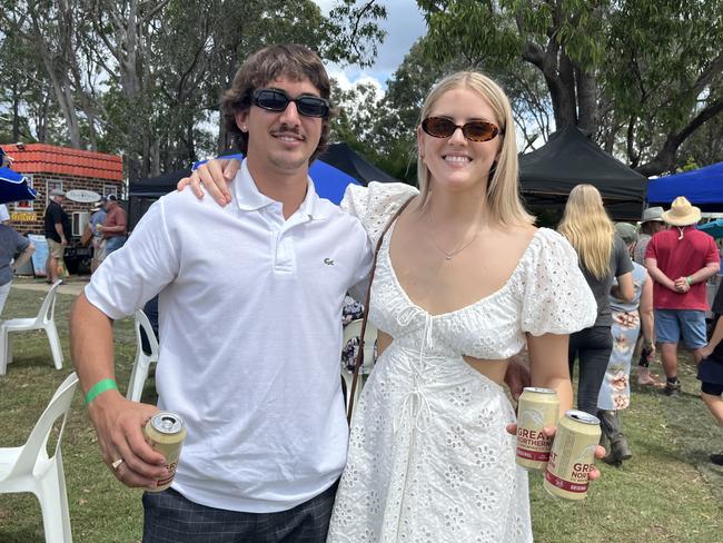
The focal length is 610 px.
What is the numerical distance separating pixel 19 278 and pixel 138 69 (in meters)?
8.43

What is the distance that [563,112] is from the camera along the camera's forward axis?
412 inches

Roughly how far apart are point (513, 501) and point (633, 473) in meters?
3.37

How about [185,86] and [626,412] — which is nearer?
[626,412]

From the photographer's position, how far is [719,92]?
11.4 metres

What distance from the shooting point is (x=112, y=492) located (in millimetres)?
3777

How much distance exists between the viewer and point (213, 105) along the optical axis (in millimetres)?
20500

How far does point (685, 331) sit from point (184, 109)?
49.4ft

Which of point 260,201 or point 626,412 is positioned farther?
point 626,412

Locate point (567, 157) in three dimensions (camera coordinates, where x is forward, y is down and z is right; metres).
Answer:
(7.71, -1.45, 2.62)

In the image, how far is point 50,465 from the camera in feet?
8.95

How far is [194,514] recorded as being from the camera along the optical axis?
1477mm

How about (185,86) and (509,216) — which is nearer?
(509,216)

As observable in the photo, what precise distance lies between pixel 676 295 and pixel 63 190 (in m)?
16.4

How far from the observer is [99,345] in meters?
1.41

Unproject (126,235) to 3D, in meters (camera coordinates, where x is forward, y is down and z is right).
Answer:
(12.03, -0.72, -4.67)

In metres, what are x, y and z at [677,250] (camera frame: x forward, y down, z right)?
(6.67, -0.23, 3.48)

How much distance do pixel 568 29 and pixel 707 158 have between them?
2333cm

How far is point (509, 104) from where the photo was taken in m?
1.74

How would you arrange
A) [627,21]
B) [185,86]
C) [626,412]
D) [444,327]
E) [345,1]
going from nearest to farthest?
[444,327] → [626,412] → [627,21] → [345,1] → [185,86]

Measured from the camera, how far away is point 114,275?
1464mm

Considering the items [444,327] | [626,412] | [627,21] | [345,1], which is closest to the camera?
[444,327]

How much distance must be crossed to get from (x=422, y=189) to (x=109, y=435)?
1122 mm
